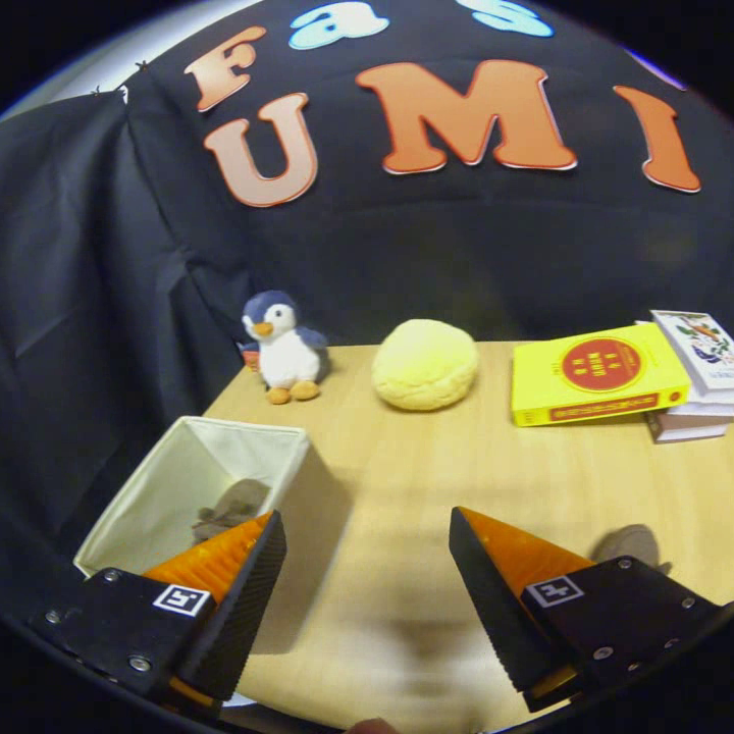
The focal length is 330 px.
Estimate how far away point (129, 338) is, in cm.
81.0
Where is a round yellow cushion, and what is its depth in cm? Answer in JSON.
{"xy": [425, 364], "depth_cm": 46.5}
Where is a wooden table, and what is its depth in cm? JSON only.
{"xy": [416, 479], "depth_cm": 42.0}
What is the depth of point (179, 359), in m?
0.90
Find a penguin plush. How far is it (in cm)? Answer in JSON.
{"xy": [283, 350], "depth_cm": 58.5}
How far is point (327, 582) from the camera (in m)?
0.32
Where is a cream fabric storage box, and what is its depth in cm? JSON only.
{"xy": [181, 489], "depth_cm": 37.0}
